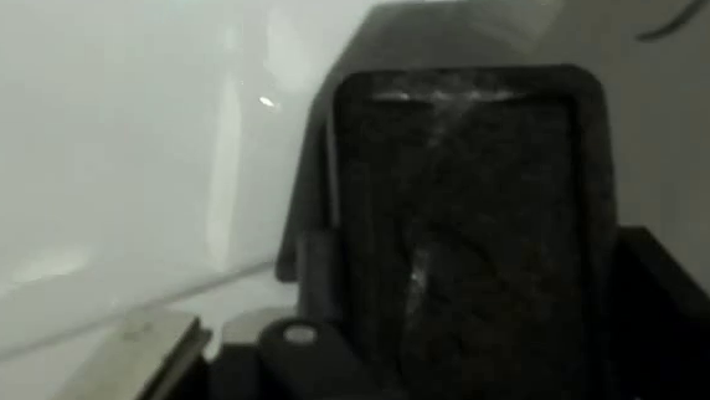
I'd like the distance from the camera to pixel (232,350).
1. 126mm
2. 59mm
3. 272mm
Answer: 1
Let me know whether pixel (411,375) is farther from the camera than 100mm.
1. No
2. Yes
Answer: 2
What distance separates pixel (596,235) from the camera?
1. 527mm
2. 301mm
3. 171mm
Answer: 3
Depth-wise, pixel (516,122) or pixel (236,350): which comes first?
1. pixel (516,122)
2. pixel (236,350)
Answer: 2
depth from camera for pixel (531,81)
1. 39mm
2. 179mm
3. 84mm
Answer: 2
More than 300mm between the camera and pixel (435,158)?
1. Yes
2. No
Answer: 2
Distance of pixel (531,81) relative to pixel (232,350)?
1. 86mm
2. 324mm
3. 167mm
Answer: 1
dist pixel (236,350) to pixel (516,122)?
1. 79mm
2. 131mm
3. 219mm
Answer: 1
